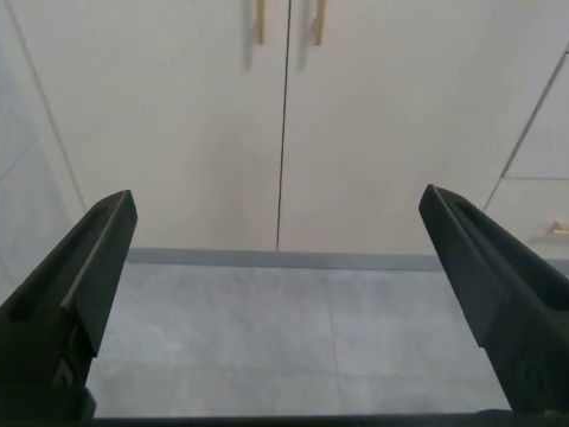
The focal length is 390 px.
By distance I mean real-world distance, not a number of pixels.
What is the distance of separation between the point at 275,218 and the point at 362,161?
19.9cm

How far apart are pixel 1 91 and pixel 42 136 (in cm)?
9.8

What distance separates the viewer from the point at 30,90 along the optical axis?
0.579m

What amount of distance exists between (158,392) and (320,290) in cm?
40.7

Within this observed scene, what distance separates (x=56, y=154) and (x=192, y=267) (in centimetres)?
39.5

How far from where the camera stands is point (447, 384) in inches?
29.91

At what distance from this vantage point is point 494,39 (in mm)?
568

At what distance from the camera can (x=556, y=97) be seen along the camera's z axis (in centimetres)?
63.2

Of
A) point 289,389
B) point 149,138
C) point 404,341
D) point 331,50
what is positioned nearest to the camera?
point 331,50

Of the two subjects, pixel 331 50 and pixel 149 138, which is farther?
pixel 149 138

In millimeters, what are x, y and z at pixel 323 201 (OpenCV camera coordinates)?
(70, -24, 744)

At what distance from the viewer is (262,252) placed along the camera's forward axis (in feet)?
2.735

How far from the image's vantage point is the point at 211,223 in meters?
0.772

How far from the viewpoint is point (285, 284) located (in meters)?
0.904

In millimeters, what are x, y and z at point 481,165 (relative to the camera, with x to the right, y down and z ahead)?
(343, -84, 709)

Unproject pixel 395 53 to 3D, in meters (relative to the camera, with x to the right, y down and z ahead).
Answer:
(0.157, -0.229, 0.572)

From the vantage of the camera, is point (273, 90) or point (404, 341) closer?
point (273, 90)

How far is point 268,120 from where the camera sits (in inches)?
24.71

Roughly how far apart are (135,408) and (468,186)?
0.731 meters

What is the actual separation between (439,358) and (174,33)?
76.0cm

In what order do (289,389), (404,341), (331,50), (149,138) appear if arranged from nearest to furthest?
(331,50), (149,138), (289,389), (404,341)

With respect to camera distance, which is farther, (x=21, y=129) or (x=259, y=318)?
(x=259, y=318)

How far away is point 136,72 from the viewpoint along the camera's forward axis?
1.862 feet
